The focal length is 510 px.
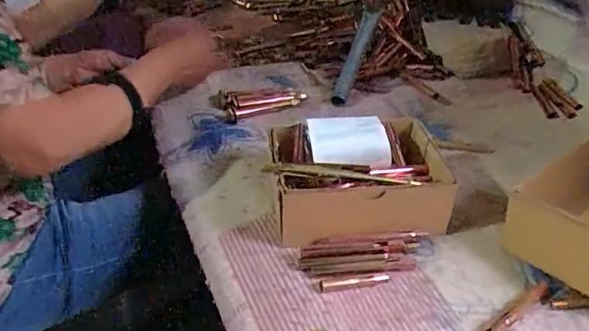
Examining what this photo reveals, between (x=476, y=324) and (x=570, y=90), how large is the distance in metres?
0.493

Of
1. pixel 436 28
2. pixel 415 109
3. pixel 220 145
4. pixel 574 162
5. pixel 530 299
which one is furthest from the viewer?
pixel 436 28

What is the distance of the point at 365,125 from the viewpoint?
1.820ft

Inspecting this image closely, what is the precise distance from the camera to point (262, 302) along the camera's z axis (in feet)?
1.581

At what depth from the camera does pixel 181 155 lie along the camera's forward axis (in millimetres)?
689

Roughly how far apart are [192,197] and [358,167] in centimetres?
22.7

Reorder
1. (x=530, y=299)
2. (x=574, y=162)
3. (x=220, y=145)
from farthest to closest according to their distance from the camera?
(x=220, y=145)
(x=574, y=162)
(x=530, y=299)

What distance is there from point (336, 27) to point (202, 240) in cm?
53.6

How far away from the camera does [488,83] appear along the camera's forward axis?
83.2 centimetres

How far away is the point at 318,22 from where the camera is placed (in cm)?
98.0

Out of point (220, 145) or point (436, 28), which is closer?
point (220, 145)

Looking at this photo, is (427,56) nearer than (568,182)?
No

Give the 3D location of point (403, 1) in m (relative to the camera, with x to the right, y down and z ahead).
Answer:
(0.200, -0.298, 0.932)

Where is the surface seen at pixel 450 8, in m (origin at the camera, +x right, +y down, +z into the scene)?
(0.259, -0.260, 0.849)

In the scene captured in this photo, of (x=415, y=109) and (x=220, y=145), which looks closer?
(x=220, y=145)

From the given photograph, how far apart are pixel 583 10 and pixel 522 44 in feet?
0.458

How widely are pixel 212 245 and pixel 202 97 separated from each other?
280 mm

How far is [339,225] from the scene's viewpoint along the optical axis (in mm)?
521

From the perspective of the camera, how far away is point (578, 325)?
17.92 inches

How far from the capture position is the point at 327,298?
0.478 m

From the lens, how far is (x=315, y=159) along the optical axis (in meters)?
0.544

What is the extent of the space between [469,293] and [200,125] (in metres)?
0.421

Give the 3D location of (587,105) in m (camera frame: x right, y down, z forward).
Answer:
(0.438, -0.090, 0.764)
